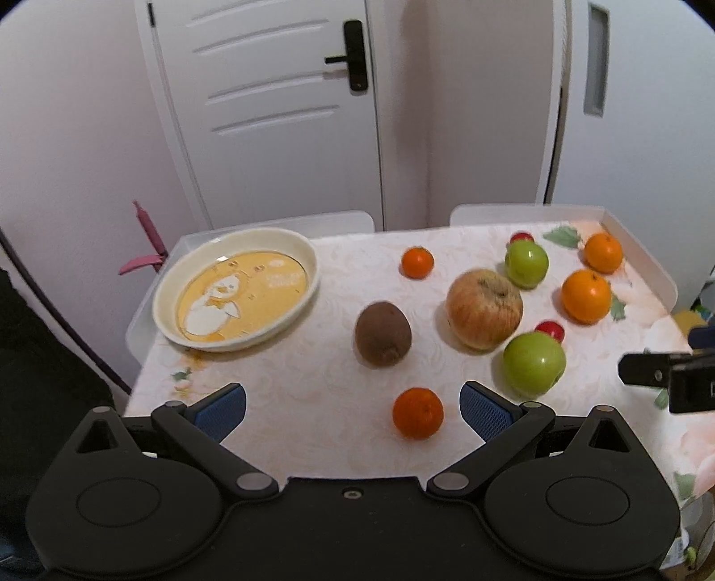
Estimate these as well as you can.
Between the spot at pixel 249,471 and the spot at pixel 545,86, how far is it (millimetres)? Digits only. 565
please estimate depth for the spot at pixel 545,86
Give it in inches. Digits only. 14
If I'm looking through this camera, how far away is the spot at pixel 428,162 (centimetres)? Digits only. 121
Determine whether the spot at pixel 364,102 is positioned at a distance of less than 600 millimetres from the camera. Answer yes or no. No.
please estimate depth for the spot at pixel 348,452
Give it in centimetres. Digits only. 24
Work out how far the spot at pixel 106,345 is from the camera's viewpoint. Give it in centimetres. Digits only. 73
